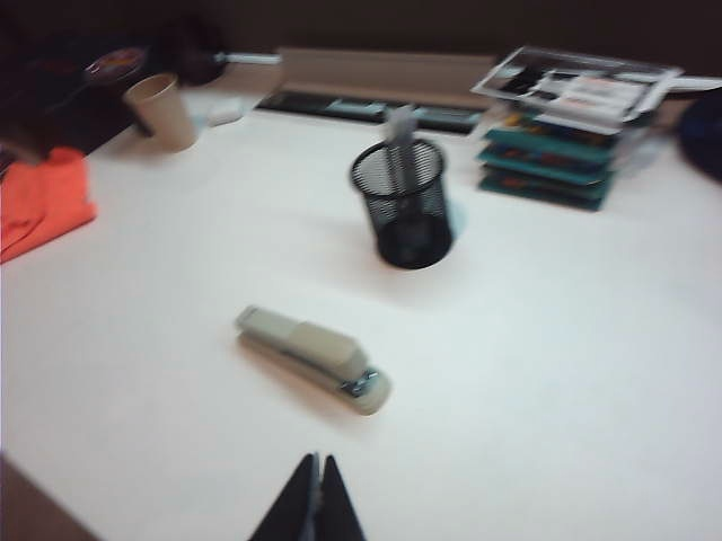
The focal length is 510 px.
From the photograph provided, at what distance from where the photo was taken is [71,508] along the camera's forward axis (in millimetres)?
414

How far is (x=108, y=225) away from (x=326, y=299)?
1.195 feet

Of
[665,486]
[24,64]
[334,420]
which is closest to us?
[665,486]

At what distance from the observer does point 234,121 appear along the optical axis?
0.81 meters

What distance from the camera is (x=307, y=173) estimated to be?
2.200 ft

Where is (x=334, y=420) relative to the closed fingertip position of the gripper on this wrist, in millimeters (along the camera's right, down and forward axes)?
(-18, 86, 319)

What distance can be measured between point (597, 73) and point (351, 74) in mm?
374

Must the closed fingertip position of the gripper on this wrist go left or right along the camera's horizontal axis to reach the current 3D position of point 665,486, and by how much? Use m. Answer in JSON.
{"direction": "right", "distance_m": 0.199}

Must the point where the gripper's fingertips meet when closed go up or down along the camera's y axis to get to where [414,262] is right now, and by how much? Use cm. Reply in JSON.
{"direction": "up", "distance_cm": 4.4}

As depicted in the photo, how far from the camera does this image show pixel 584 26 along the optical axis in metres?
0.61

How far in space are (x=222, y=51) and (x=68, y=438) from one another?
0.73 m

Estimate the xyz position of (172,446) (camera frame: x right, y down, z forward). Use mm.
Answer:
(-164, 150, 433)

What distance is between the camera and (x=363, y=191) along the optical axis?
0.46 meters

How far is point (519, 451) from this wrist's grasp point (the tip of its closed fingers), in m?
0.31

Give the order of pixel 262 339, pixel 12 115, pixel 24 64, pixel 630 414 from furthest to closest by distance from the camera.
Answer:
pixel 24 64, pixel 12 115, pixel 262 339, pixel 630 414

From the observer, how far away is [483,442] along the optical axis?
0.38m

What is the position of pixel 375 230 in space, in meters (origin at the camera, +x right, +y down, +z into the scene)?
(0.007, -0.038, 0.507)

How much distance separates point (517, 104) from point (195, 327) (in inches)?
16.21

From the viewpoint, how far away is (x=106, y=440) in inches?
17.82

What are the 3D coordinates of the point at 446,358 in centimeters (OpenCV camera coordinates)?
(6.6, 7.6, 43.1)

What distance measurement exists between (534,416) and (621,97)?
33.0 centimetres

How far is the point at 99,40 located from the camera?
2.918 feet

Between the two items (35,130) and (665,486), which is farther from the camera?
(35,130)

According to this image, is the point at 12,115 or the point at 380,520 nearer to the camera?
the point at 380,520

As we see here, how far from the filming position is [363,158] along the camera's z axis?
1.628ft

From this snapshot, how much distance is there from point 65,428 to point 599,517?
44.6 centimetres

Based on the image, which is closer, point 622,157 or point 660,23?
point 622,157
